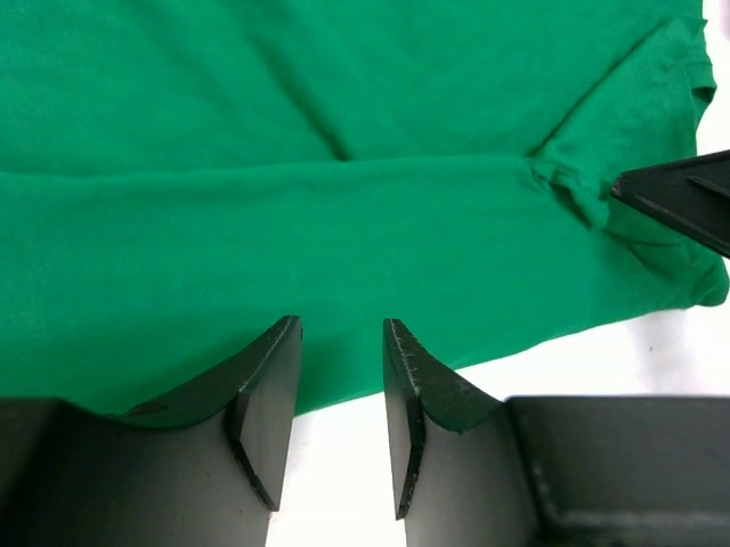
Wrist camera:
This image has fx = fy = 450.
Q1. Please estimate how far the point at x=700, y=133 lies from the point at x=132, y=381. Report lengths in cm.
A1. Roughly 43.6 centimeters

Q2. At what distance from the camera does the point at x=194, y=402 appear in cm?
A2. Roughly 8.0 centimeters

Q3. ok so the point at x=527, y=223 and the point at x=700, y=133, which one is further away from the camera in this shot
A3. The point at x=700, y=133

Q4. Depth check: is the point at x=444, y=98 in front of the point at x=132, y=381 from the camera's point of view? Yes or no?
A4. No

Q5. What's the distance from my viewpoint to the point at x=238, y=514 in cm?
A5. Roughly 9.8 centimeters

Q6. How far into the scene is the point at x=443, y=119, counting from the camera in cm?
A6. Roughly 21.8 centimeters

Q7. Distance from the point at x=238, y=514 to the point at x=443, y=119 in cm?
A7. Roughly 19.0 centimeters

